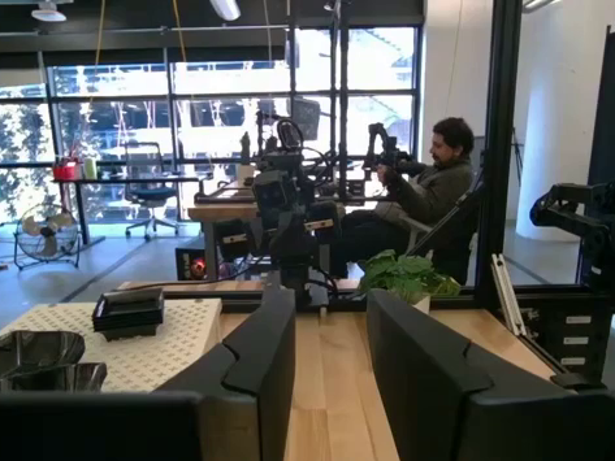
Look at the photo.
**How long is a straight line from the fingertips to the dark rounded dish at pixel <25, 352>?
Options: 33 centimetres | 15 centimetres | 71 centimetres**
33 centimetres

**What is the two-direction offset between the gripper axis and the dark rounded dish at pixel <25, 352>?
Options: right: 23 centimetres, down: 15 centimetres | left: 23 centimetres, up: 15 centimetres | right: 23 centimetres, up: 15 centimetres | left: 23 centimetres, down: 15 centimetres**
left: 23 centimetres, down: 15 centimetres

